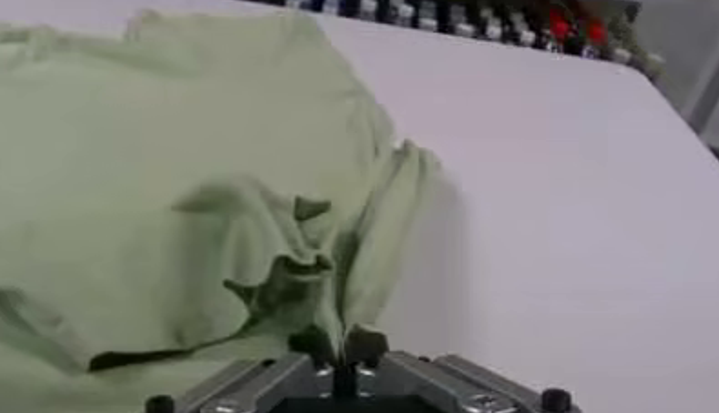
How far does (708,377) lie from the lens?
0.282 meters

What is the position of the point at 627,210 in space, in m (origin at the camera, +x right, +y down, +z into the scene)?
(0.171, 0.002, 0.394)

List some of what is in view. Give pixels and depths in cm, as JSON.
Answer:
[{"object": "cloth", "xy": [8, 162], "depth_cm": 31.6}]

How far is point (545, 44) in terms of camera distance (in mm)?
1336

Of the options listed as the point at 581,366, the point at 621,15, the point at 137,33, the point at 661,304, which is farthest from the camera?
the point at 621,15

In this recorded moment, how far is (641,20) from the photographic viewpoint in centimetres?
162.0

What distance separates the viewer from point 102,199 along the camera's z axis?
30.2 centimetres

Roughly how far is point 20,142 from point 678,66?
159.9 cm

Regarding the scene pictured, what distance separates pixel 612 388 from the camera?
266 mm

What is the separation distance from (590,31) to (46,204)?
51.07 inches

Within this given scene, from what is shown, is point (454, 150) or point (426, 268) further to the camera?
point (454, 150)

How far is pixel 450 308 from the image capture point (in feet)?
0.945

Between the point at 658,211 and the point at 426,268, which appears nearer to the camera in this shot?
the point at 426,268

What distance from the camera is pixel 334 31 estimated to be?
569 millimetres

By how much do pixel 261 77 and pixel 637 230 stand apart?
271 millimetres

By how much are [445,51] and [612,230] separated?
0.875ft

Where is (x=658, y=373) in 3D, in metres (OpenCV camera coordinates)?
(0.135, 0.076, 0.278)

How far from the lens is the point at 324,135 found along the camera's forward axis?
381 mm
